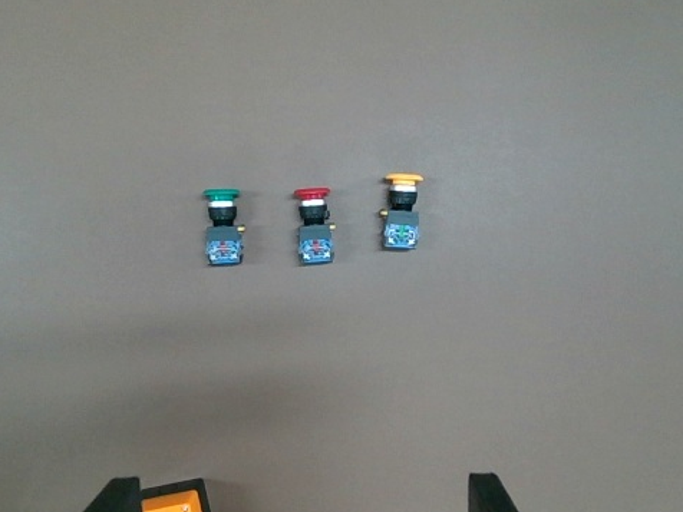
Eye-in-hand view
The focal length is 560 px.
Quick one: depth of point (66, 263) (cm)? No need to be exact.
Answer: 60 cm
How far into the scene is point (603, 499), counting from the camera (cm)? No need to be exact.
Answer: 62 cm
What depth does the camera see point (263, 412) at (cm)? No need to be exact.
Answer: 61 cm
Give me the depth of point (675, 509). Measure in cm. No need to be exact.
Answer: 62 cm
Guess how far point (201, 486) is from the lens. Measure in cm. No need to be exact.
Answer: 61 cm
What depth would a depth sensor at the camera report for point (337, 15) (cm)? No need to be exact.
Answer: 60 cm
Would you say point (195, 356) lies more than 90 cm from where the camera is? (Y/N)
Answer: N
